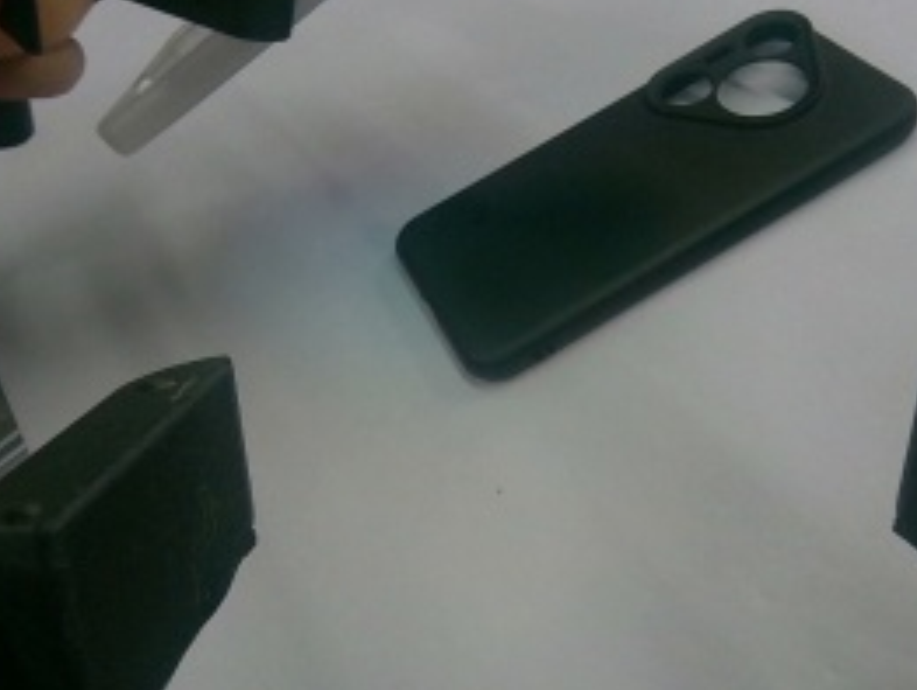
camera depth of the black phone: 238 millimeters
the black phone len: 162 millimeters
